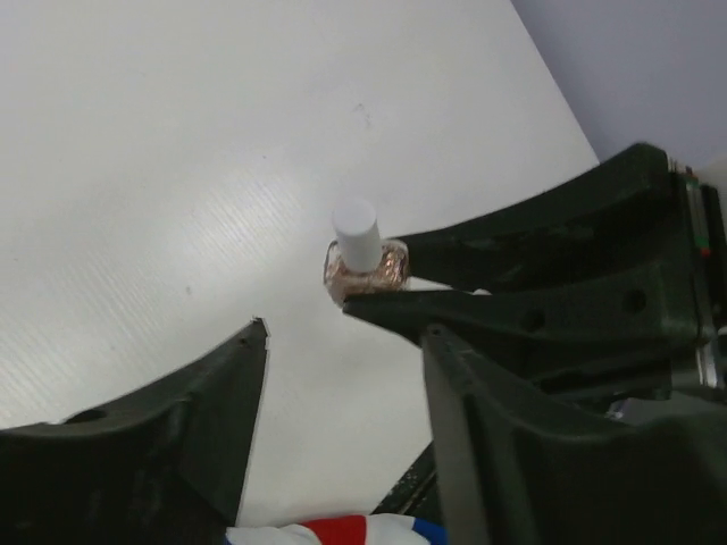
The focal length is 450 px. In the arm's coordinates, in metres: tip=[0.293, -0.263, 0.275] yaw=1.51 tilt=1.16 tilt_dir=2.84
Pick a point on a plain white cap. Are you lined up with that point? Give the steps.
Plain white cap: pixel (354, 215)
Going straight down, the gripper lands at: (209, 361)
Gap right in the image: about -0.001 m
Gap up in the image: about 0.039 m
Image right, in the arm's axes = (cos(yaw), sin(yaw)) = (cos(1.51), sin(1.51)) = (0.061, 0.998)
Image up, in the arm's axes = (-sin(yaw), cos(yaw)) = (-0.998, 0.061)
Move = gap right * image right + gap up * image up = -0.001 * (0.061, 0.998) + 0.039 * (-0.998, 0.061) = (-0.039, 0.001) m
New position = tip + move = (0.293, -0.263) + (-0.039, 0.001) = (0.254, -0.262) m
Length of the move = sqrt((-0.039)^2 + 0.001^2) = 0.039 m
Lined up (within 0.02 m)? 0.039 >= 0.02, so no
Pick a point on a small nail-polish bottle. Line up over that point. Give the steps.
Small nail-polish bottle: pixel (365, 263)
Going straight down, the gripper lands at: (209, 361)
Gap right in the image: about 0.011 m
Gap up in the image: about 0.027 m
Image right, in the arm's axes = (cos(yaw), sin(yaw)) = (cos(1.51), sin(1.51)) = (0.061, 0.998)
Image up, in the arm's axes = (-sin(yaw), cos(yaw)) = (-0.998, 0.061)
Move = gap right * image right + gap up * image up = 0.011 * (0.061, 0.998) + 0.027 * (-0.998, 0.061) = (-0.026, 0.013) m
New position = tip + move = (0.293, -0.263) + (-0.026, 0.013) = (0.267, -0.250) m
Length of the move = sqrt((-0.026)^2 + 0.013^2) = 0.029 m
Lined up before moving (within 0.02 m)? 0.029 >= 0.02, so no
